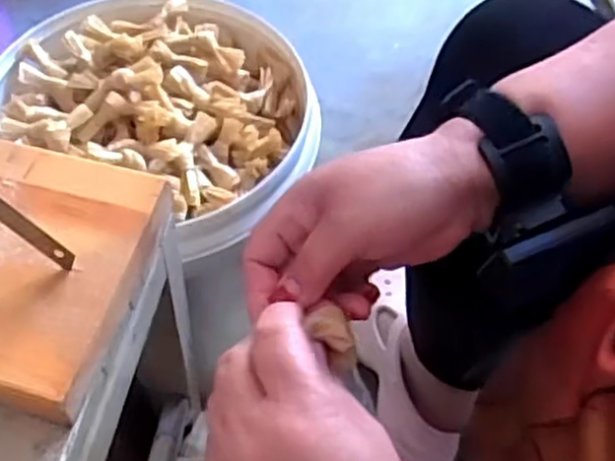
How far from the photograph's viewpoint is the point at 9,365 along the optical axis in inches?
13.65

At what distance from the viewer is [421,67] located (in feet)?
3.796

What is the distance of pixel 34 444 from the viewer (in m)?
0.352

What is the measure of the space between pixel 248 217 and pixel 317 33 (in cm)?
64.8

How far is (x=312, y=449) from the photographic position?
0.959ft

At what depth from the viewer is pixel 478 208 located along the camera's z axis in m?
0.363

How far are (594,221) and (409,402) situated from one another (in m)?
0.434

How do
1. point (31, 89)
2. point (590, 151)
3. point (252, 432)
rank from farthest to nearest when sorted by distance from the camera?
1. point (31, 89)
2. point (590, 151)
3. point (252, 432)

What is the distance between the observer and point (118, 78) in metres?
0.604

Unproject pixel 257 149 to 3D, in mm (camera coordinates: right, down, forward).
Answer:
(-43, -69, 621)

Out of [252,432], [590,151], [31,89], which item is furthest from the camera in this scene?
[31,89]

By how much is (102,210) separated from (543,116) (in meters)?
0.231

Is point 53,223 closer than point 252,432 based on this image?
No

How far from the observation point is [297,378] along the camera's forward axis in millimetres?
303

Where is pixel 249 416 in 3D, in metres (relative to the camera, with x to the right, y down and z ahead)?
(-0.024, 0.074, 0.301)

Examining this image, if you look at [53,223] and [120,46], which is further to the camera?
[120,46]

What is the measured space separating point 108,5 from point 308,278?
1.497 feet

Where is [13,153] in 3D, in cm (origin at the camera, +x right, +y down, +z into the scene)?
(-17.4, -4.6, 42.2)

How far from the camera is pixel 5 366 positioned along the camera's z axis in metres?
0.346

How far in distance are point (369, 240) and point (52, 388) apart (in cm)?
16.2

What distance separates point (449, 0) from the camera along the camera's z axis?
1.281 m

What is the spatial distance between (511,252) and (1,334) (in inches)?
9.84
